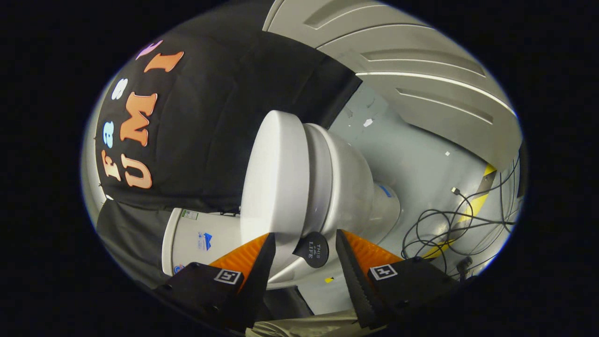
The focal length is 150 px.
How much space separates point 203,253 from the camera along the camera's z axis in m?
0.357

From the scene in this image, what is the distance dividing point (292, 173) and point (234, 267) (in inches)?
4.44

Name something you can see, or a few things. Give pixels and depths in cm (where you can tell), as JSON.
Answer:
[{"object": "bowl", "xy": [355, 192]}, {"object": "seat", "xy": [323, 173]}, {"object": "floor", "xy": [412, 154], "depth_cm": 48.5}, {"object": "white cistern", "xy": [197, 236], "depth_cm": 40.3}, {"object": "toilet lid", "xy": [274, 178]}]

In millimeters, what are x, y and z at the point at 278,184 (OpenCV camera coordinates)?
(-24, 10, 148)

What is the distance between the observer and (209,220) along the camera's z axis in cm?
49.2

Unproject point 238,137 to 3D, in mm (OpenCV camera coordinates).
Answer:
(-426, -280, 912)

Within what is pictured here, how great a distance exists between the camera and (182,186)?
965mm

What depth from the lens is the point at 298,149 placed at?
0.562 feet

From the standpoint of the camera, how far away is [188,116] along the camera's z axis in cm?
66.2

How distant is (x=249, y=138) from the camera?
0.955 metres

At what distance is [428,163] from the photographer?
419 millimetres

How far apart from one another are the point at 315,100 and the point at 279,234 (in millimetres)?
1023

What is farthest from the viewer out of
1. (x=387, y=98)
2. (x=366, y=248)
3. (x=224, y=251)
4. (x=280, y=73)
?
(x=280, y=73)

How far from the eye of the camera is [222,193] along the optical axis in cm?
118.7

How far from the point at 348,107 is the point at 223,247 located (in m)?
1.077

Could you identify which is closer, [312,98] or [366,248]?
[366,248]

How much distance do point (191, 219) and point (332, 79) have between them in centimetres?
120.4

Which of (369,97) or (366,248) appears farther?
(369,97)
